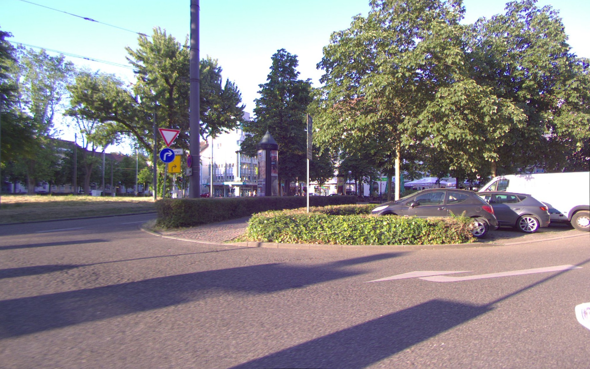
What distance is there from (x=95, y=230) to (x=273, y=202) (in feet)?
33.9

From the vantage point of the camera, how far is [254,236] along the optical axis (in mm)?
8149

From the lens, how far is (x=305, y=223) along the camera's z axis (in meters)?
8.32

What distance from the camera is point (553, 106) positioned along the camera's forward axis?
16160 mm

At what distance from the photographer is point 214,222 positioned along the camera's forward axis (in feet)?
36.0

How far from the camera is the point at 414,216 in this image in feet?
26.8

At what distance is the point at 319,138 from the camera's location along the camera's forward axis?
38.8 ft

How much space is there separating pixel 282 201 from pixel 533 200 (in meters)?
12.7

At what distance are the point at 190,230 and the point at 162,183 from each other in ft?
105

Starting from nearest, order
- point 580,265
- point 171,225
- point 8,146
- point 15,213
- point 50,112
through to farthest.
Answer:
point 580,265 < point 171,225 < point 15,213 < point 8,146 < point 50,112

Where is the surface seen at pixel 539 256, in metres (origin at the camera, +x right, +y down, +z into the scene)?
(5.51, 1.54, 6.89)

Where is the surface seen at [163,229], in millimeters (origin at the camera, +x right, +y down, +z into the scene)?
(-4252, 1320, 9652)

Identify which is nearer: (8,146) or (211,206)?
(211,206)

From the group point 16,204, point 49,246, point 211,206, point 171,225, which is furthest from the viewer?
point 16,204

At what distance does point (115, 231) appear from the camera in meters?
9.35

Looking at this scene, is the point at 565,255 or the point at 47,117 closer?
the point at 565,255

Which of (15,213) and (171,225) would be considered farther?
(15,213)

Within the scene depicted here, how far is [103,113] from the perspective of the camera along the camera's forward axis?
32.1m

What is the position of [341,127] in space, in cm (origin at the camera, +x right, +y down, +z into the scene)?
(175, -225, 1199)

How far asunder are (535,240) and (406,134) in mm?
5528

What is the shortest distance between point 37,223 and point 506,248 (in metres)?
16.4

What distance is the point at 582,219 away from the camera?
39.2ft

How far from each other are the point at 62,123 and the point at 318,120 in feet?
187
